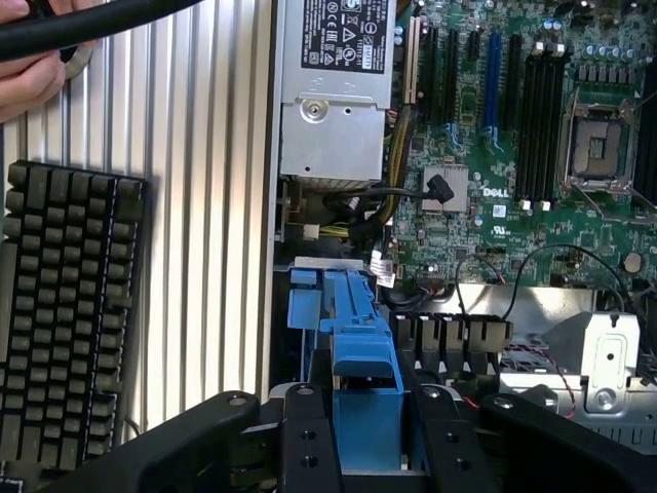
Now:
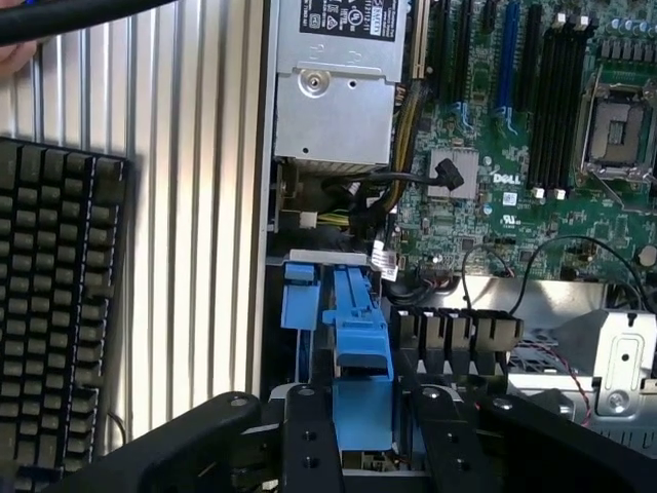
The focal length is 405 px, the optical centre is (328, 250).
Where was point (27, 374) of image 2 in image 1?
[51, 380]
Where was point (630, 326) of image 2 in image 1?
[613, 326]
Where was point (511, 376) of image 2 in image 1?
[503, 375]
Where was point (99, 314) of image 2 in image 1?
[118, 323]
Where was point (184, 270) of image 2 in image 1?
[196, 282]
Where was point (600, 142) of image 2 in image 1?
[581, 157]
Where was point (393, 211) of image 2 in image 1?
[389, 223]
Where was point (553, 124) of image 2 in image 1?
[537, 142]
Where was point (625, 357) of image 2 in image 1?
[610, 357]
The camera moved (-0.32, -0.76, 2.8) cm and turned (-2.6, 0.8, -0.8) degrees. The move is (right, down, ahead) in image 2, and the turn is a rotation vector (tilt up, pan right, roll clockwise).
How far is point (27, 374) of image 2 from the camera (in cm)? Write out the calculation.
In image 1: (51, 380)
Lens distortion: small
Without the rotation = (51, 380) rotated by (2.6, -0.8, 0.8) degrees = (45, 357)
Disparity in x = 45 − 27 = 18 px
Pixels from centre = 45 − 328 = -283 px
Depth = (focal length × move right − pixels from centre × move ahead) / disparity = (405 × (-0.32) − (-283) × 2.8) / 18 = (-129.6 − (-792.4)) / 18 = 662.8 / 18 = 36.8 cm
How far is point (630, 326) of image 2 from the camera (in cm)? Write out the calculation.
In image 1: (613, 326)
Lens distortion: small
Without the rotation = (613, 326) rotated by (2.6, -0.8, 0.8) degrees = (602, 310)
Disparity in x = 602 − 630 = -28 px
Pixels from centre = 602 − 328 = 274 px
Depth = (focal length × move right − pixels from centre × move ahead) / disparity = (405 × (-0.32) − 274 × 2.8) / (-28) = (-129.6 − 767.2) / (-28) = -896.8 / (-28) = 32.0 cm
